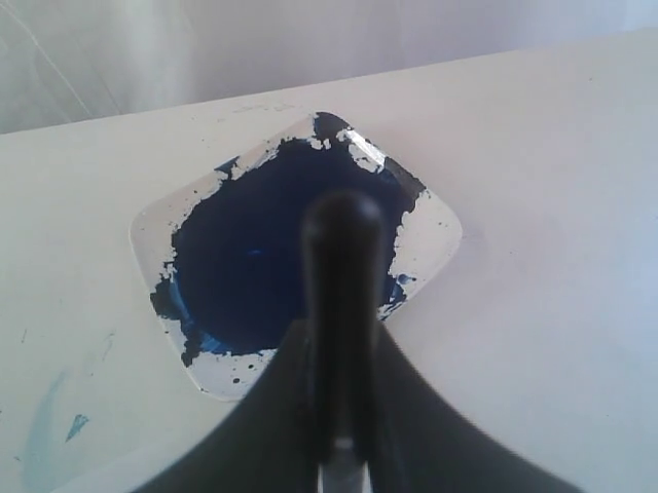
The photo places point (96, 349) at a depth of 43 centimetres.
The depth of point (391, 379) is 9 centimetres.
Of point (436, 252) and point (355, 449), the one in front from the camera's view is point (355, 449).
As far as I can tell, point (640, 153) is 45 centimetres from the camera.
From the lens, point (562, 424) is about 32 centimetres away.
